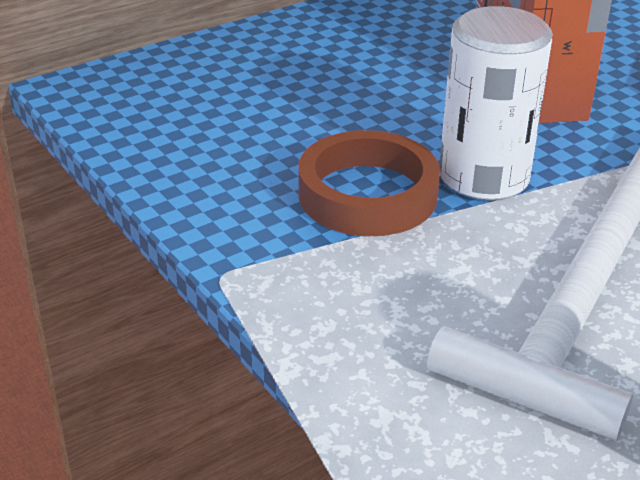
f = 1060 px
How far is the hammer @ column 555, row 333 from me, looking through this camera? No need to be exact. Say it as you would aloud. Sixty centimetres.
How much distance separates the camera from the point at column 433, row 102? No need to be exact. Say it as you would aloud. Eighty-seven centimetres.
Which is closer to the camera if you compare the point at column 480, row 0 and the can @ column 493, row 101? The can @ column 493, row 101.
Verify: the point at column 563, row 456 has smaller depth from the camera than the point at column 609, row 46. Yep.
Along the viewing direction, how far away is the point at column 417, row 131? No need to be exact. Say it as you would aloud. Eighty-three centimetres.
